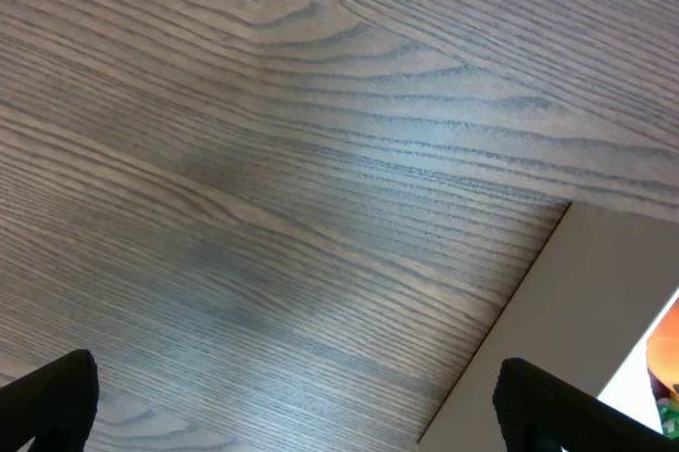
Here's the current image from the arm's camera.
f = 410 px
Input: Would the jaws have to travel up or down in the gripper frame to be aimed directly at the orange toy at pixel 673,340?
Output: Down
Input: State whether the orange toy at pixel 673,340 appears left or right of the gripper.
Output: Right
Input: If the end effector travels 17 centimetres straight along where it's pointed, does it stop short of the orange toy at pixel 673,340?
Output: No
